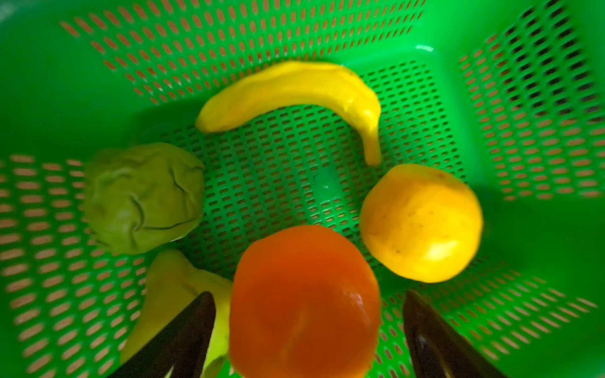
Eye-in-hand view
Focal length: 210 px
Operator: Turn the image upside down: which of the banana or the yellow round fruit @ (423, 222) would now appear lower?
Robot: the banana
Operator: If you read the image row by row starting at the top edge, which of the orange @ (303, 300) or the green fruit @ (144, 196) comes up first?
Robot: the green fruit
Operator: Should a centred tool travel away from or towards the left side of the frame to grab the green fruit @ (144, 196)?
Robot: towards
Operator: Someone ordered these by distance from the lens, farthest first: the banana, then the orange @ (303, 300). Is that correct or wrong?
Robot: correct
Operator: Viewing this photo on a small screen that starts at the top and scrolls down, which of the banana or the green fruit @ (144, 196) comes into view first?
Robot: the banana
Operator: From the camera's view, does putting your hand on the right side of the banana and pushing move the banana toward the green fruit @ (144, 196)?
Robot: yes
